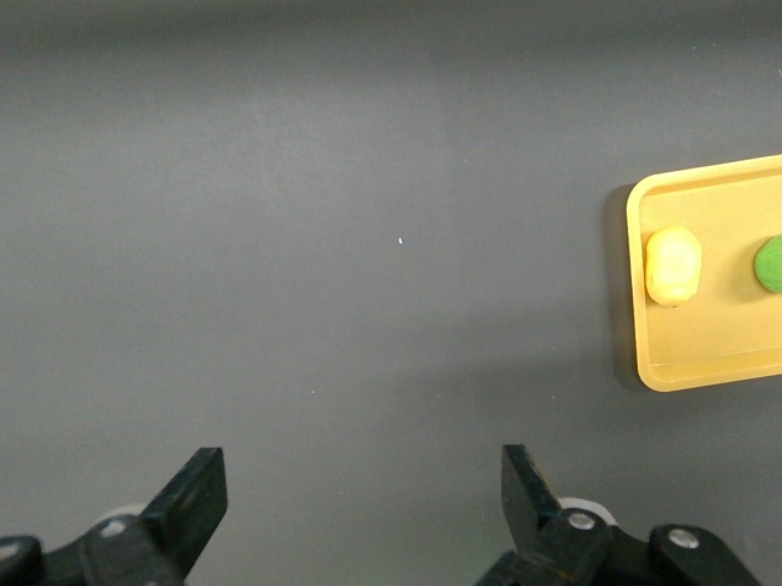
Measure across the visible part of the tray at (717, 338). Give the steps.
Physical size ≈ 26.2 cm
Edges: (702, 168), (718, 382)
Apparent size = √((718 - 702)² + (382 - 168)²) = 215 px
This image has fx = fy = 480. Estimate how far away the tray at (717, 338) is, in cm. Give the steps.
Distance = focal length · physical size / apparent size = 480 · 26.2 / 215 = 58.5 cm
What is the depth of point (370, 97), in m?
0.543
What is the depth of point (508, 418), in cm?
61.1
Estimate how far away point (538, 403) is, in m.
0.608
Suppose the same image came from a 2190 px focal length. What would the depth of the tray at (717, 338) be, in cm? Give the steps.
Distance = focal length · physical size / apparent size = 2190 · 26.2 / 215 = 266.9 cm
